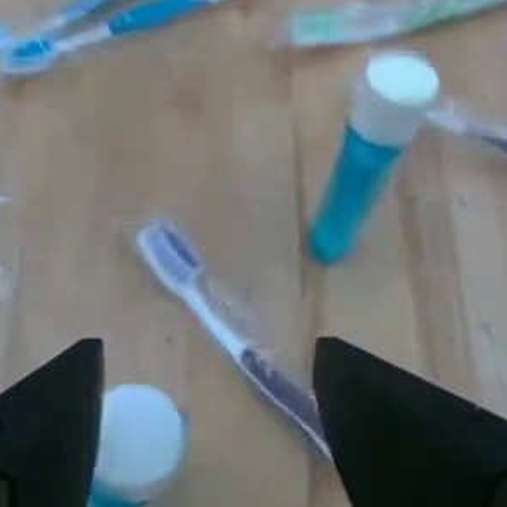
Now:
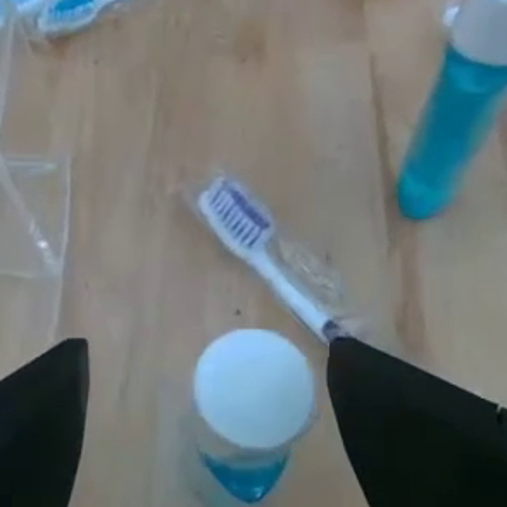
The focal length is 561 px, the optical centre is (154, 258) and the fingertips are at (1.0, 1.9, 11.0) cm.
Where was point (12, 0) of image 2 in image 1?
out of view
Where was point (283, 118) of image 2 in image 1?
[216, 167]
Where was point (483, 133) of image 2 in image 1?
[377, 198]
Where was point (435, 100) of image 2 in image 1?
[339, 168]
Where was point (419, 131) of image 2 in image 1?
[328, 191]
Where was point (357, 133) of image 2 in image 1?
[279, 185]
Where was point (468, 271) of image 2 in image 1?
[366, 310]
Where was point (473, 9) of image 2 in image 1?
[365, 101]
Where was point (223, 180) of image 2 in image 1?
[160, 222]
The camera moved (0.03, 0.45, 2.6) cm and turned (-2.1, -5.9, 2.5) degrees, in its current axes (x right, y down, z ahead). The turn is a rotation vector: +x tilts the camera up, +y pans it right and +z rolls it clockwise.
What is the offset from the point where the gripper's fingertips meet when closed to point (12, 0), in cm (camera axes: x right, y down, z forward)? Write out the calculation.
Match in image 1: out of view, so can't triangulate
Depth by eye ≈ 27.4 cm
Right of the camera = (x − centre x) × depth / focal length = (12 − 154) × 27.4 / 561 = -6.9 cm
Down from the camera = (y − centre y) × depth / focal length = (0 − 258) × 27.4 / 561 = -12.6 cm
Offset = (right, down, depth) − fingertips = (-6.9, -12.6, 27.4) − (1.0, 1.9, 11.0) = (-7.9, -14.5, 16.4) cm
Would closing now pinch that exact spot? no
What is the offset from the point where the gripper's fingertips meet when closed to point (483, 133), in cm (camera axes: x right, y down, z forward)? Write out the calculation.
Match in image 1: (377, 198)
Lens distortion: small, but the point shifts too little to triangulate reliably
Depth by eye ≈ 17.7 cm
Right of the camera = (x − centre x) × depth / focal length = (483 − 154) × 17.7 / 561 = 10.4 cm
Down from the camera = (y − centre y) × depth / focal length = (133 − 258) × 17.7 / 561 = -3.9 cm
Offset = (right, down, depth) − fingertips = (10.4, -3.9, 17.7) − (1.0, 1.9, 11.0) = (9.4, -5.8, 6.7) cm
Would closing now pinch that exact spot? no
